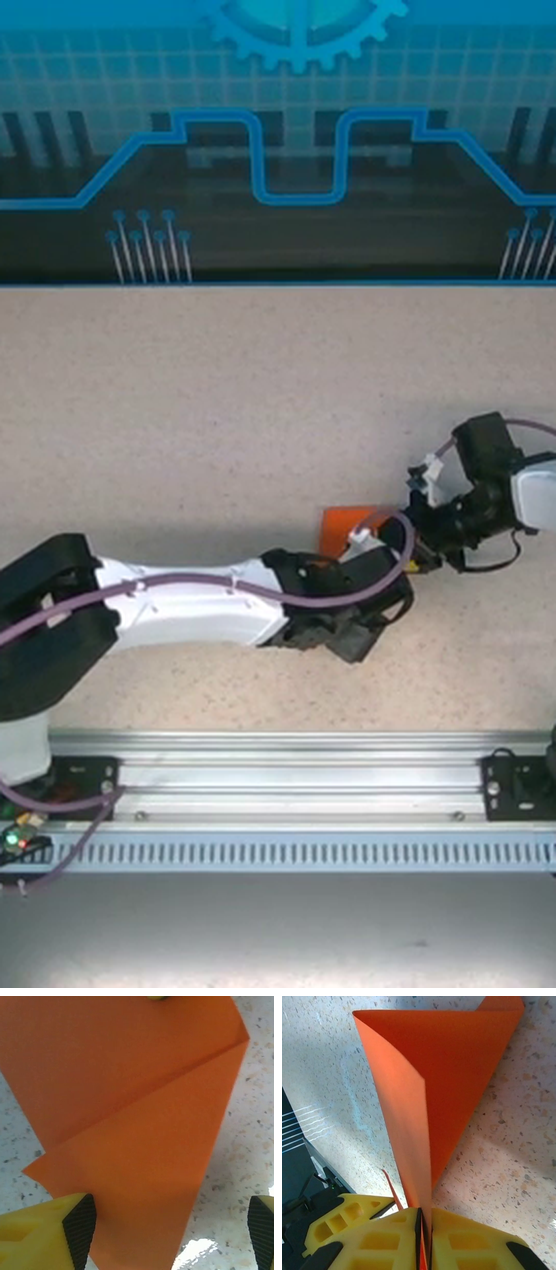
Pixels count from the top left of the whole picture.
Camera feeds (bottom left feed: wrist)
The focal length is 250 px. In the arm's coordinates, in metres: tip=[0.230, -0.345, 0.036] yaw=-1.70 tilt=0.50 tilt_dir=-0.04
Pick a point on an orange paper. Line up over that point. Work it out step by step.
Orange paper: pixel (129, 1088)
Going straight down, the gripper lands at: (174, 1190)
Offset right in the picture ≈ -0.020 m
Offset up in the picture ≈ 0.047 m
Picture right, in the arm's axes = (cos(yaw), sin(yaw)) = (cos(-1.70), sin(-1.70)) = (-0.129, -0.992)
Picture up, in the arm's axes = (-sin(yaw), cos(yaw)) = (0.992, -0.129)
Move = offset right · picture right + offset up · picture up = -0.020 · (-0.129, -0.992) + 0.047 · (0.992, -0.129) = (0.049, 0.014) m
Goal = tip + move = (0.230, -0.345) + (0.049, 0.014) = (0.279, -0.331) m
Length of the move = √(0.049² + 0.014²) = 0.051 m
Lined up already (within 0.02 m)? 0.051 ≥ 0.02, so no
